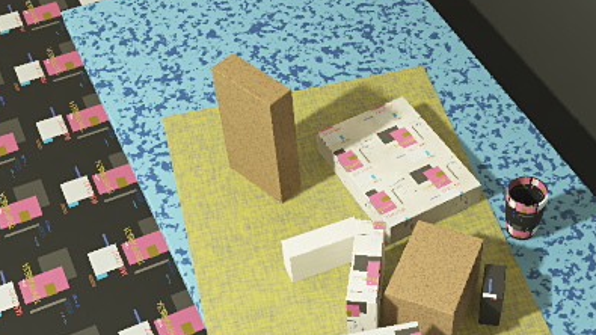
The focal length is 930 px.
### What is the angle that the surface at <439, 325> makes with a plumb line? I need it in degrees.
About 0°

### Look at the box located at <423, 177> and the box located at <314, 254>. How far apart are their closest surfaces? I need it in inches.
About 1.5 inches

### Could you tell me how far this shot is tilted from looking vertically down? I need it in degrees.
About 43°

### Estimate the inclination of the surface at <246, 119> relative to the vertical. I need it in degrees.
About 0°

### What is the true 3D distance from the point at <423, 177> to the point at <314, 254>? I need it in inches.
About 7.7 inches

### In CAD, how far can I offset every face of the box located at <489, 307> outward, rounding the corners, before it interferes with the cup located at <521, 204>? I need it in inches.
About 3.4 inches

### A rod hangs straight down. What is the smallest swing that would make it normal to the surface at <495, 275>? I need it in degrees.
About 0°

